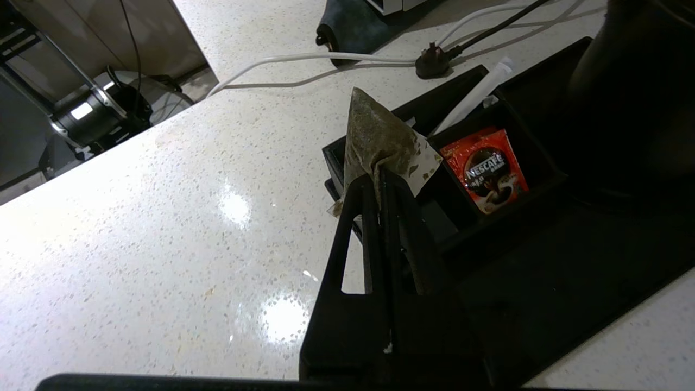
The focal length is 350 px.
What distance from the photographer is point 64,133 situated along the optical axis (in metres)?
1.024

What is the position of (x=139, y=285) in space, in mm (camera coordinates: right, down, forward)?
(-215, 93, 356)

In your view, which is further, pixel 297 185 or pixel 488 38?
pixel 488 38

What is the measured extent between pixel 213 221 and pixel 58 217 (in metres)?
0.194

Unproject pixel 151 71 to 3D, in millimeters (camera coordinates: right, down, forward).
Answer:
(-795, -496, 1393)

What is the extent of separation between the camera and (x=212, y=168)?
405 mm

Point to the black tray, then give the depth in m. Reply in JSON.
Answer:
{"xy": [542, 282], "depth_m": 0.306}

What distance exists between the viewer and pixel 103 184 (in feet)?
1.365

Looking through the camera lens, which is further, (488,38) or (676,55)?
(488,38)

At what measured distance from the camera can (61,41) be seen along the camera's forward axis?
3.839 feet

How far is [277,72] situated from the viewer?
45.9 cm

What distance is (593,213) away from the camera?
32.6 centimetres

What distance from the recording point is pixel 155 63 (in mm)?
1391

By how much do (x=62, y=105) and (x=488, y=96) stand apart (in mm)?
1266

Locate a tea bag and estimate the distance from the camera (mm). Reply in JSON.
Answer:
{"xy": [383, 143], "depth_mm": 125}

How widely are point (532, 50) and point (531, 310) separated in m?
0.316

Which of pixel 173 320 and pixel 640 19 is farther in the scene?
pixel 173 320

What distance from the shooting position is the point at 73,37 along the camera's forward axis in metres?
1.181

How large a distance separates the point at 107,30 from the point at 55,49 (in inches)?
10.59
